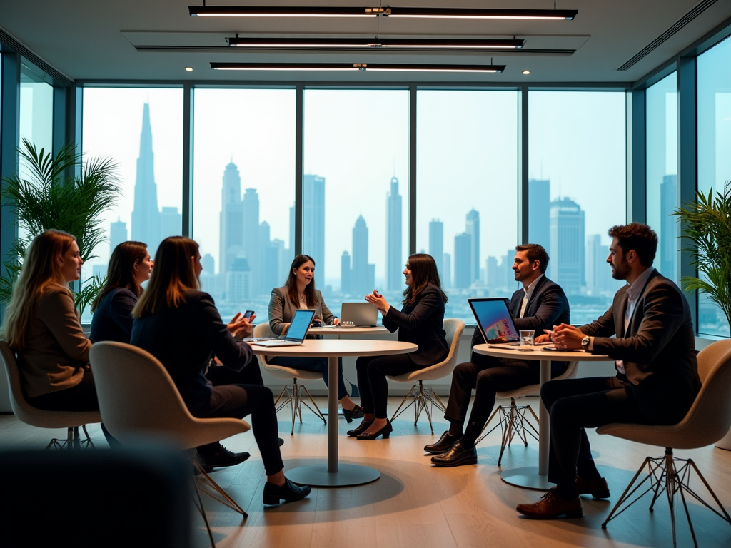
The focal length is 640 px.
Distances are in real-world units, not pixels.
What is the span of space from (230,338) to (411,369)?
7.49 feet

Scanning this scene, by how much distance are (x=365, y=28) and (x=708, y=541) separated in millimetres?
4707

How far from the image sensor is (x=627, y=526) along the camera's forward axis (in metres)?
2.96

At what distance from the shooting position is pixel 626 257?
304 centimetres

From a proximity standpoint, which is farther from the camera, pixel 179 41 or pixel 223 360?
pixel 179 41

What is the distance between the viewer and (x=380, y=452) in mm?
4398

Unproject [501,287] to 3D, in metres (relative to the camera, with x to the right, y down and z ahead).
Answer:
(1.53, 0.15, 7.21)

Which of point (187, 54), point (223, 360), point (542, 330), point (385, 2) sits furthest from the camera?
point (187, 54)

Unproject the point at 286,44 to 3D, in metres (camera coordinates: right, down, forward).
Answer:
(-0.68, -1.98, 5.54)

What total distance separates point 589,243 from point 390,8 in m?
3.74

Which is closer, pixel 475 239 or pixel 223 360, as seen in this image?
pixel 223 360

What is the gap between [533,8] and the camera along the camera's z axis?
5.38m

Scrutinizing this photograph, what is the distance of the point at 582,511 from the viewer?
3098 mm

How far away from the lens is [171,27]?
5648mm

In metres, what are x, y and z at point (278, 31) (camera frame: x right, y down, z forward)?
(-0.78, -2.18, 5.77)

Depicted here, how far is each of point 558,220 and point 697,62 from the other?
2060 millimetres

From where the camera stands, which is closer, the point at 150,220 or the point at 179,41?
the point at 179,41

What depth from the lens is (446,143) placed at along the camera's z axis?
7.21 m

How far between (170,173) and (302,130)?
1.54 m

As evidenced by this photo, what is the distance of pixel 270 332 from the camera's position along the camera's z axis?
528 centimetres

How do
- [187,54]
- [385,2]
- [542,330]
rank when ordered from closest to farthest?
1. [542,330]
2. [385,2]
3. [187,54]

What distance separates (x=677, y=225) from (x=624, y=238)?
12.8ft

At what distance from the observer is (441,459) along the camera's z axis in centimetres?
404
